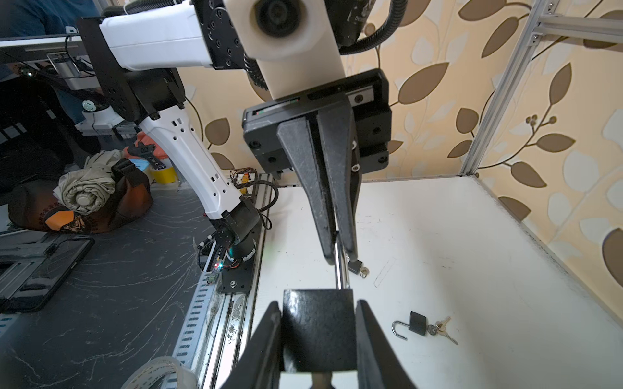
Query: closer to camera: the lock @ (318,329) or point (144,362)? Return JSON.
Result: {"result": "lock @ (318,329)"}
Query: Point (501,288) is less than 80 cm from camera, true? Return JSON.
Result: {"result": true}
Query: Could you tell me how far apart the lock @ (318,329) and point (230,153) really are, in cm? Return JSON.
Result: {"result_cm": 72.7}
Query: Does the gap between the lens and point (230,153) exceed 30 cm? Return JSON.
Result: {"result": true}
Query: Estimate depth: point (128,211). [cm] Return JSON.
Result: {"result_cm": 59.0}
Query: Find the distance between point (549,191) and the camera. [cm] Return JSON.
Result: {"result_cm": 55.9}
